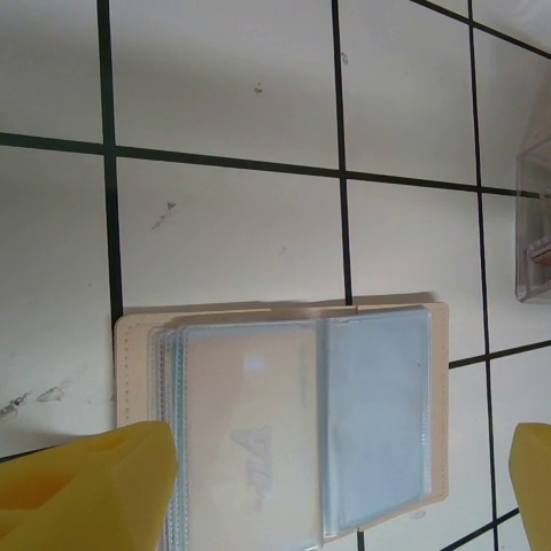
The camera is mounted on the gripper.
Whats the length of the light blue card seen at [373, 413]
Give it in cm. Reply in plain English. The span of the light blue card seen at [373, 413] along its longest direction is 9.7 centimeters.
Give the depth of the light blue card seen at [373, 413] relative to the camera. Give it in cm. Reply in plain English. Looking through the camera, the light blue card seen at [373, 413] is about 20.7 centimeters away.
